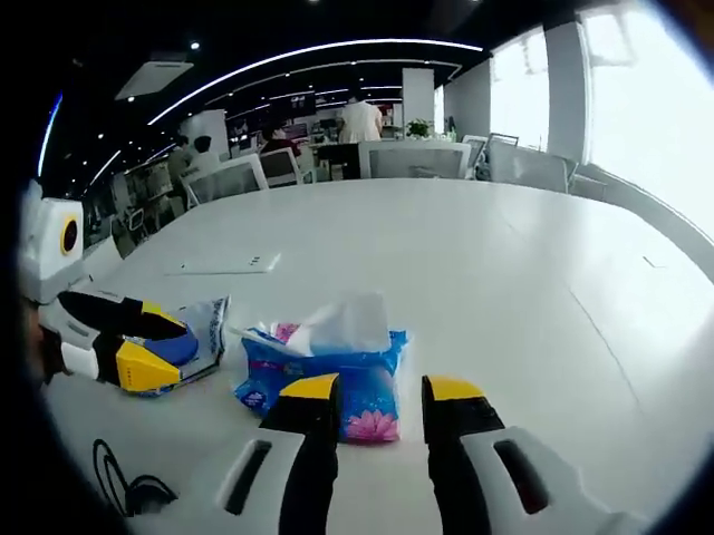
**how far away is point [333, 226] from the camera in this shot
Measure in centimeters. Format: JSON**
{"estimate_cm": 49}

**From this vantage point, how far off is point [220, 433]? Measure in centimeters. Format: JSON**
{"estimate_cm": 14}

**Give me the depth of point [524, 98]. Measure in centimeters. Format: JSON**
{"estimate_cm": 212}

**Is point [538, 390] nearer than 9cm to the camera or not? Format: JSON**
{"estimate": false}

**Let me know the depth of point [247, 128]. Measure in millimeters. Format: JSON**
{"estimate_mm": 2772}

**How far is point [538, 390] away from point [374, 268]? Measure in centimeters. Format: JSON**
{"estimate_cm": 27}

